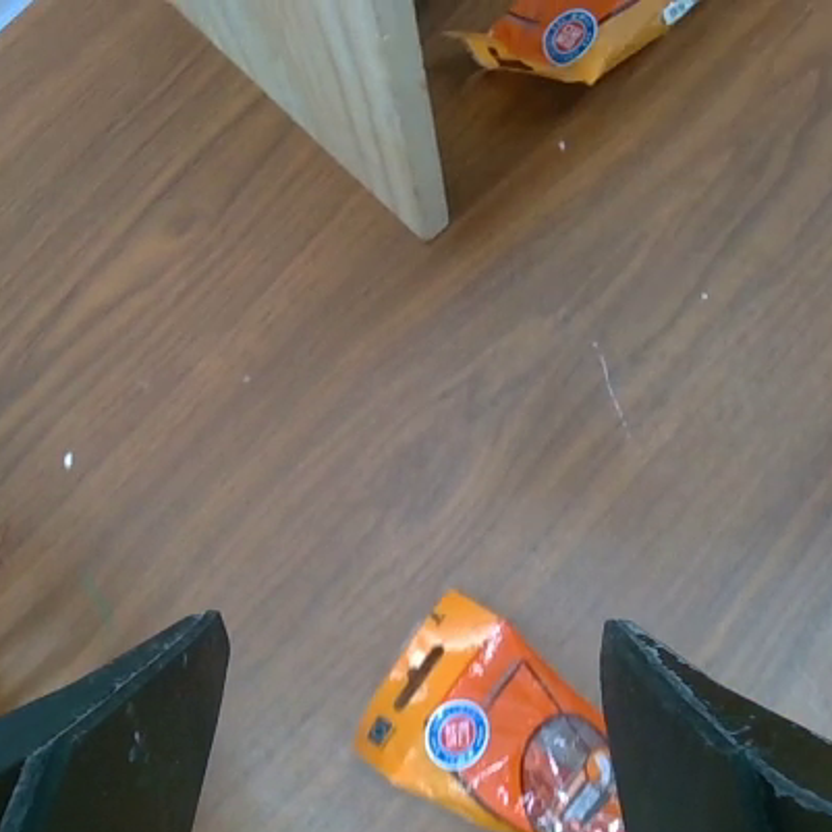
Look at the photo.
[request] Is the right half of the image free of the orange snack packet seen at (x=563, y=40)?
[reply] No
[request] Suppose another picture is butted against this photo's right edge. Is the orange snack packet seen at (x=563, y=40) nearer that shared border than the opposite edge?
[reply] Yes
